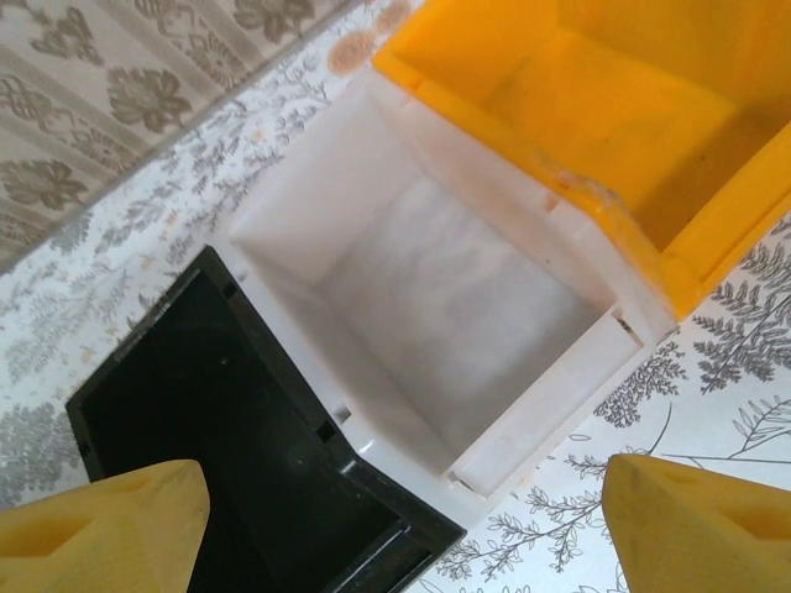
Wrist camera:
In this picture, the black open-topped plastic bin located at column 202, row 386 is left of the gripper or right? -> Left.
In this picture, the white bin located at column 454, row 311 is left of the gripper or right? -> Right.
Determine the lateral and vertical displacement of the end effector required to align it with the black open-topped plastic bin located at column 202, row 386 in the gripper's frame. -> The gripper should go 11.8 cm left and 9.9 cm down.
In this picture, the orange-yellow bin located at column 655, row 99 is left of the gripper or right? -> Right.
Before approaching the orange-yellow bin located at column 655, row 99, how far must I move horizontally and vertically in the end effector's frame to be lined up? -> The sideways and vertical offset from the gripper's axis to the orange-yellow bin located at column 655, row 99 is 13.6 cm right and 5.9 cm up.
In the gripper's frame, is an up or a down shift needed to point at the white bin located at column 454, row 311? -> For pointing at the white bin located at column 454, row 311, the required vertical shift in the gripper's own frame is down.
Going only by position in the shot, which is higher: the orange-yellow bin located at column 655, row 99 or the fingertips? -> The orange-yellow bin located at column 655, row 99 is higher in the shot.
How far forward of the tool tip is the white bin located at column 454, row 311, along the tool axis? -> That'd be 16.8 cm.
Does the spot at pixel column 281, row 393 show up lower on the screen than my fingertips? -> No.
